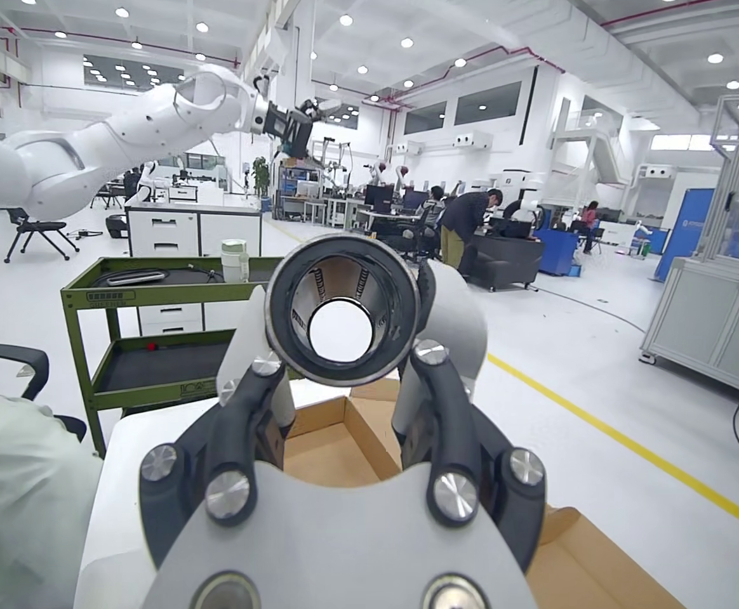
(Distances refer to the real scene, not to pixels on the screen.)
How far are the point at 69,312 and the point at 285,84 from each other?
522.8 cm

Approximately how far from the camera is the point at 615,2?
315.4 centimetres

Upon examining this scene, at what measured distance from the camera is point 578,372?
6.956ft

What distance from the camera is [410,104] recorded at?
21.219 ft

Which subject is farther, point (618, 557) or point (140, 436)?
point (140, 436)

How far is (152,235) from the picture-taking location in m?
1.50

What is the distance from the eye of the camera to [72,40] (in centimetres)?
476.5

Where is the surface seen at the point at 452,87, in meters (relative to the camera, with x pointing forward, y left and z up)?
(6.092, -1.759, 4.575)

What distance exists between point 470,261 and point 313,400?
3.54m

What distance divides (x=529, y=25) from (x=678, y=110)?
3.71 metres

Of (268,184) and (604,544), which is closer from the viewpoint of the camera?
(604,544)

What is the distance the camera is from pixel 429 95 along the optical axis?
628.4cm

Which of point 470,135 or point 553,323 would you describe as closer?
point 553,323

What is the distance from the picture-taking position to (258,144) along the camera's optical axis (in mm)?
6085

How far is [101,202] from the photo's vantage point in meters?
4.86

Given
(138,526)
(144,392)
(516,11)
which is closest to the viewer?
(138,526)

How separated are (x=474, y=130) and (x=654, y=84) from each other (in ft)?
9.61

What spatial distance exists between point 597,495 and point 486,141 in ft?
20.99

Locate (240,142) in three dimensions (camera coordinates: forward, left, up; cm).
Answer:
(598.8, 271.9, 337.9)

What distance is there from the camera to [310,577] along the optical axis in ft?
0.16

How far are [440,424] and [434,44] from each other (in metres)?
6.63

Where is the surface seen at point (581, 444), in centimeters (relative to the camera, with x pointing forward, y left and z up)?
(148.1, -102.1, -67.9)

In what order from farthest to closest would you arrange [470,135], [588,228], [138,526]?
1. [470,135]
2. [588,228]
3. [138,526]
